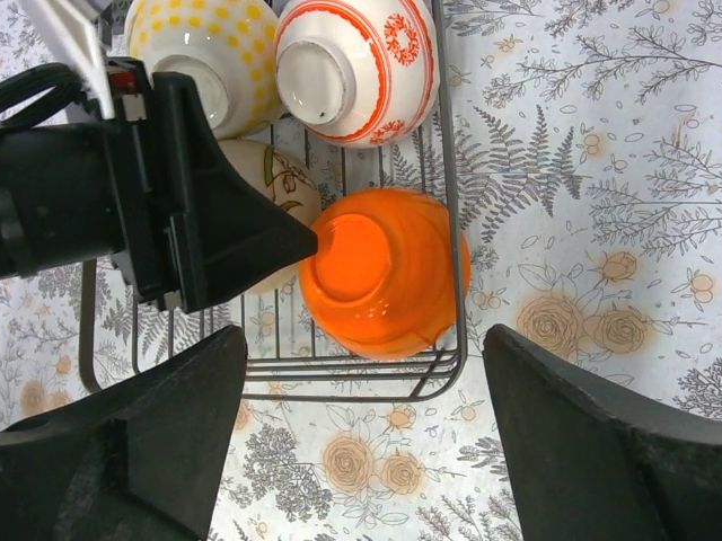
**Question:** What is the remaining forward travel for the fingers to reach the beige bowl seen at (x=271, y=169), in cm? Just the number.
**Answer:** 18.2

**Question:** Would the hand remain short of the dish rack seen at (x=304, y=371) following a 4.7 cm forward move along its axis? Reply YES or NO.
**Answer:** YES

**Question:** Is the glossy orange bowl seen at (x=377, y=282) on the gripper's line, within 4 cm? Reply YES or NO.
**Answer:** NO

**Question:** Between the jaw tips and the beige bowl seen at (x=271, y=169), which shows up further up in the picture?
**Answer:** the beige bowl seen at (x=271, y=169)

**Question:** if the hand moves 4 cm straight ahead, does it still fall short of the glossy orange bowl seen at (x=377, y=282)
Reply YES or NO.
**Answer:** YES

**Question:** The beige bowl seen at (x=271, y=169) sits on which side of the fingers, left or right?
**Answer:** left

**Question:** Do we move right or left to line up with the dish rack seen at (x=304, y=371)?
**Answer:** left

